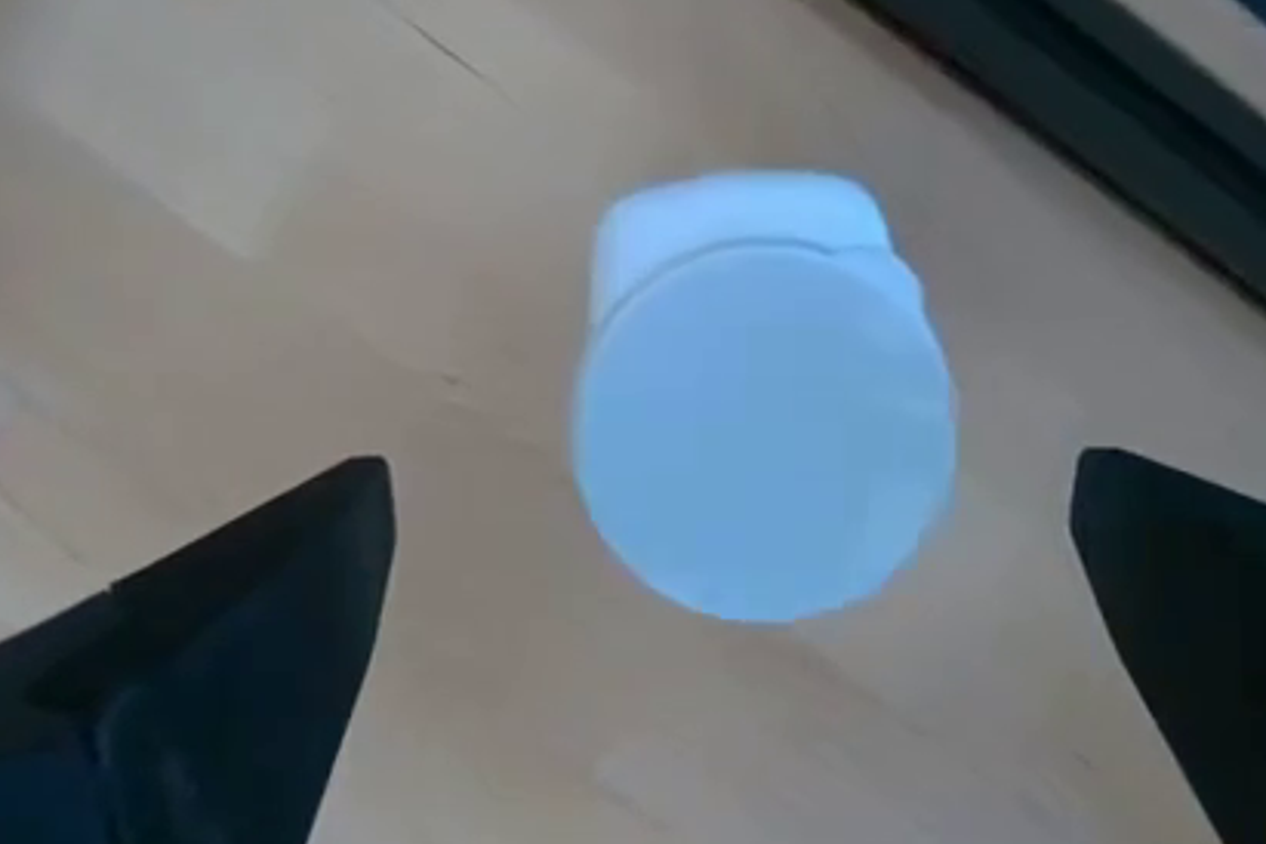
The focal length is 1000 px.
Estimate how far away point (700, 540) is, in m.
0.10
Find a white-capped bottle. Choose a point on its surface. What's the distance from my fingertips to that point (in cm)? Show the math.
Where the fingertips would meet: pixel (738, 500), depth ~ 10.9 cm
White-capped bottle: pixel (768, 435), depth ~ 9.5 cm
Ahead = object depth - fingertip depth = 9.5 - 10.9 = -1.4 cm
Right of the fingertips ~ 0.1 cm
Down from the fingertips ~ -0.9 cm
Straight-line distance = sqrt(ahead**2 + right**2 + down**2) = sqrt((-1.4)**2 + 0.1**2 + (-0.9)**2) = 1.7 cm
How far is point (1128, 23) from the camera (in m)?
0.15
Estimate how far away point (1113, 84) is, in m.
0.15
